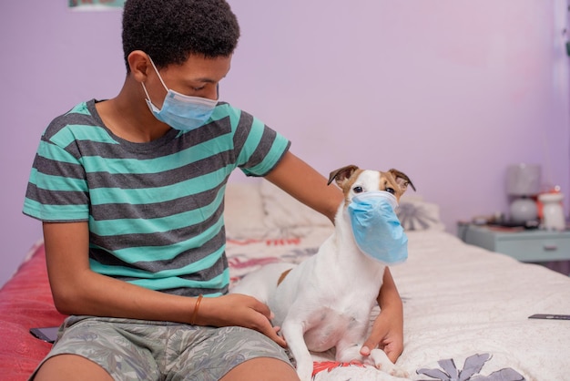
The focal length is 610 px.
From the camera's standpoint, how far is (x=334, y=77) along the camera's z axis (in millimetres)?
3932

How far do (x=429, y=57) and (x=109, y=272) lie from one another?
317 cm

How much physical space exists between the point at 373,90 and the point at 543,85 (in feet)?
3.95

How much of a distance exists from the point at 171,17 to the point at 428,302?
1166 mm

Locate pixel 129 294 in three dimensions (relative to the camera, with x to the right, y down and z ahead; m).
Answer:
(-0.32, 0.21, 1.26)

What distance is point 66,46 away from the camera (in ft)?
12.2

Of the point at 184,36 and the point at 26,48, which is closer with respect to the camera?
the point at 184,36

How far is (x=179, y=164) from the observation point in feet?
4.70

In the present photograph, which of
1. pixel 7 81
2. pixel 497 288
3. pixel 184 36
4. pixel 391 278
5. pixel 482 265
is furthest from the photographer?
pixel 7 81

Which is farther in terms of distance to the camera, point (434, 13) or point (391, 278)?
point (434, 13)

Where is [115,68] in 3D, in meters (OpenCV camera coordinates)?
(-1.03, -0.74, 3.72)

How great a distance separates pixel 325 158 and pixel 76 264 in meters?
2.76

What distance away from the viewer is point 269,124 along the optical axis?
12.9 feet

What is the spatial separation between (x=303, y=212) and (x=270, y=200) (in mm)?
206

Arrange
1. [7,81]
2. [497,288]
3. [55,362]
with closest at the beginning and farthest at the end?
[55,362] → [497,288] → [7,81]

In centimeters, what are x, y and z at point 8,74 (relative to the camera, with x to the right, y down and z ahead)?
(-167, -70, 371)

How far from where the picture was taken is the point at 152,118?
1.43m

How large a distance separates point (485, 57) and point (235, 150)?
10.0 feet

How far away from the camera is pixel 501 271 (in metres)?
2.43

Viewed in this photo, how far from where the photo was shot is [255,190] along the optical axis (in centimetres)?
365

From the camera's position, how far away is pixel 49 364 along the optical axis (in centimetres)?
106

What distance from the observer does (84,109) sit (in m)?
1.39

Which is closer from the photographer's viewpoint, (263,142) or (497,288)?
(263,142)
